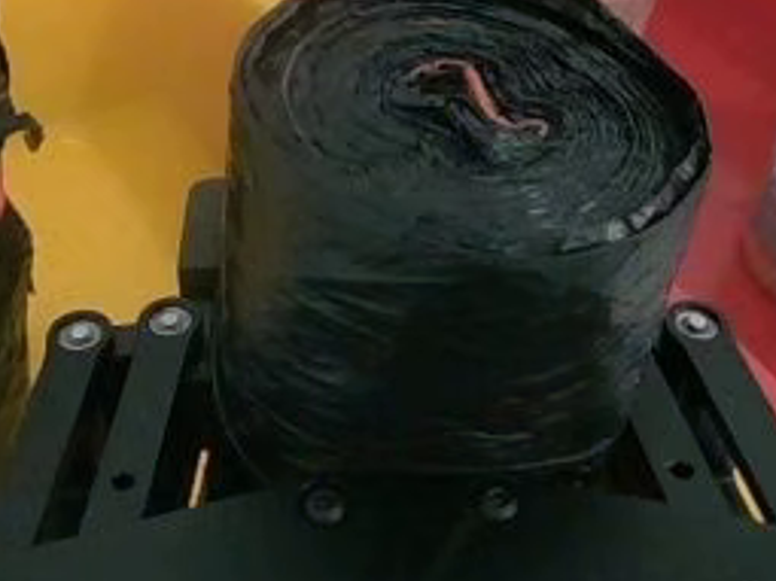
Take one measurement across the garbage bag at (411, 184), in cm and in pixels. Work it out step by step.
Actual span ≈ 4.7 cm
Edges: (229, 173), (694, 203)
Apparent span = √((694 − 229)² + (203 − 173)²) = 466 px
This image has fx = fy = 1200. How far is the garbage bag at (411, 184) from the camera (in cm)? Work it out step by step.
Depth = focal length × actual span ÷ apparent span = 1200 × 4.7 ÷ 466 = 12.1 cm
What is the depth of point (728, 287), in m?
0.331
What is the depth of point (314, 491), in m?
0.121
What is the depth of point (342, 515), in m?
0.118
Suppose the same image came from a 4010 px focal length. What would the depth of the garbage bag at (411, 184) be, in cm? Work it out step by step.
Depth = focal length × actual span ÷ apparent span = 4010 × 4.7 ÷ 466 = 40.4 cm
